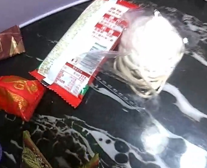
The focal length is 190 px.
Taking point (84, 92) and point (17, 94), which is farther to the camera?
point (84, 92)

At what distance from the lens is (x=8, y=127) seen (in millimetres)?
171

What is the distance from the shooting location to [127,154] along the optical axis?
154mm

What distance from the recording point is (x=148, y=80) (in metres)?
0.162

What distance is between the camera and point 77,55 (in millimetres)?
179

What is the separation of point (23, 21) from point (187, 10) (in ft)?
0.649

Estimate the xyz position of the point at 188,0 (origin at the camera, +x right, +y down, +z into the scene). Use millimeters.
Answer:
(112, -108, 205)

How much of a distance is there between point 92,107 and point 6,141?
0.309ft

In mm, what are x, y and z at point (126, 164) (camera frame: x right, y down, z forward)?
(22, 67, 151)

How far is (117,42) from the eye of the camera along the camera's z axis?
0.183 metres

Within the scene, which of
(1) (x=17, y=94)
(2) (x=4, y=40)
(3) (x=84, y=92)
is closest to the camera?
(1) (x=17, y=94)

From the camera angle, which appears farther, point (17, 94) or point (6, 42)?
point (6, 42)

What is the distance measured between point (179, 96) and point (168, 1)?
0.117 meters

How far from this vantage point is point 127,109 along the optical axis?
0.548 feet

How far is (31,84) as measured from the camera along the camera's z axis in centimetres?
16.2

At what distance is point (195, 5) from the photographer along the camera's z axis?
20.2 cm

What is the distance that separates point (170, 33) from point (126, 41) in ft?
0.141

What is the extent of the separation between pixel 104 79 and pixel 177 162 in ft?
0.335

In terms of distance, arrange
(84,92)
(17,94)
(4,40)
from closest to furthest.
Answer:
(17,94) → (84,92) → (4,40)

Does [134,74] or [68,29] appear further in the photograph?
[68,29]

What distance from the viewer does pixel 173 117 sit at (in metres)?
0.161

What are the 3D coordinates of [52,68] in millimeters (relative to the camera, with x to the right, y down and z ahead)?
(-49, -15, 177)

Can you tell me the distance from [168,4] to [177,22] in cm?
2.7
